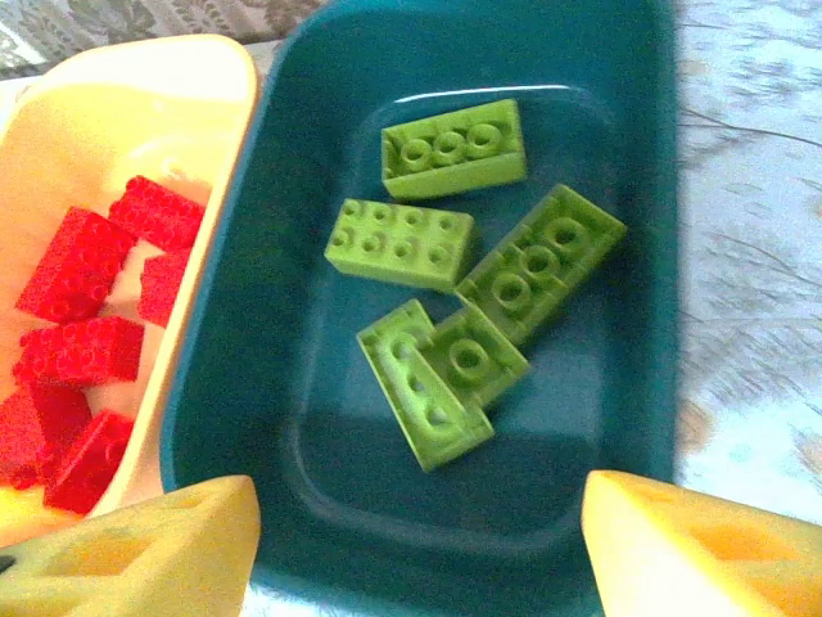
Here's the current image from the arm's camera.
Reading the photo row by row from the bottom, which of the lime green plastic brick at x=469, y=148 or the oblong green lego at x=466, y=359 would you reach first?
the oblong green lego
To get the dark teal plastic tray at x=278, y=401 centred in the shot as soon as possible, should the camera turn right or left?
left
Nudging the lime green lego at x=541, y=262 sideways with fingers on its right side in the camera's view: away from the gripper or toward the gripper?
toward the gripper
